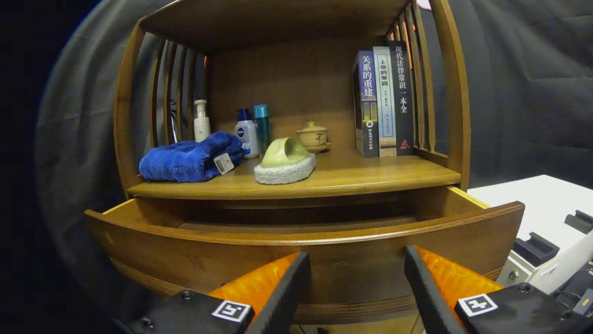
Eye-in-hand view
Query: In terms of distance from the camera, by what margin does the folded blue towel at (189,157) exceed the white fleecy sole at (284,175)?
Result: 52 mm
Query: The countertop at (361,174) and the white pump bottle at (201,122): which one is nearer to the camera?
Result: the countertop
Query: depth check: the wooden drawer at (321,251) vs the lidded ceramic cup at (313,135), which is farther
Result: the lidded ceramic cup
